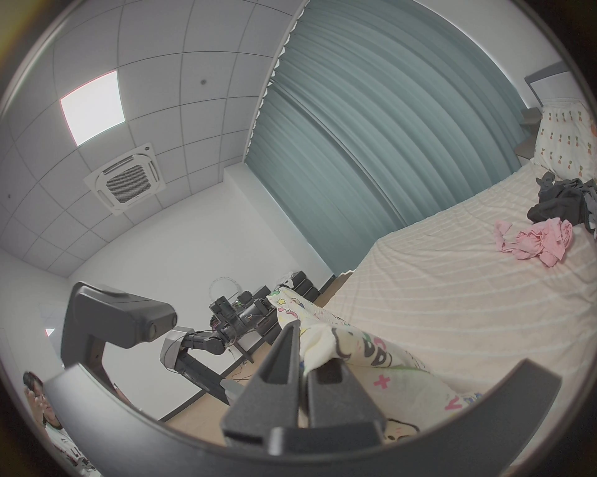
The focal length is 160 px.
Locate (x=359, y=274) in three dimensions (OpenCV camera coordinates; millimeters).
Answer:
(531, 307, 1297)

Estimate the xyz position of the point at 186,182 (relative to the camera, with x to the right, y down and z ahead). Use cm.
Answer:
(-193.3, -98.3, 237.0)

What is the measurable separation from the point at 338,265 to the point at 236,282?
1.73 meters

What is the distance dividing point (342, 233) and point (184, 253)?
2.58 metres

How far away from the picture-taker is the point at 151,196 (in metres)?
2.00

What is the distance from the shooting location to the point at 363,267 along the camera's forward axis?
137.3 cm

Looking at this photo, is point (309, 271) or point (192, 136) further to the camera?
point (309, 271)

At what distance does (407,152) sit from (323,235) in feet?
5.48

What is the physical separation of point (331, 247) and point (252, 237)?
1.41 m

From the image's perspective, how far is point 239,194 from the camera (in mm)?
2910

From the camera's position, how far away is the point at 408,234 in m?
1.24

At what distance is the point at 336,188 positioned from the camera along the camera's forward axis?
193.9cm

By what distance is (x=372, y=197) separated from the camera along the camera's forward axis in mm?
1675

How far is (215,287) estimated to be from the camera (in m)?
2.39

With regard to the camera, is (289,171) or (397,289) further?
(289,171)

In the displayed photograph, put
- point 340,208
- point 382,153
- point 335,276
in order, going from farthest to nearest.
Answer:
point 335,276
point 340,208
point 382,153

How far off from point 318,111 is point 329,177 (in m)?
0.79

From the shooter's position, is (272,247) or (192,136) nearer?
(192,136)

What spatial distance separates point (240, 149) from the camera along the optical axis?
2.67 meters

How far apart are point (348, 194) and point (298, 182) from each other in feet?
2.74

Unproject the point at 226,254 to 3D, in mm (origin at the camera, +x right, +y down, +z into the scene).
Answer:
(-1214, 274, 2626)

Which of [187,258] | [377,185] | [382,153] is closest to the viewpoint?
[382,153]

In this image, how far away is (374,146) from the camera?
136.4 centimetres
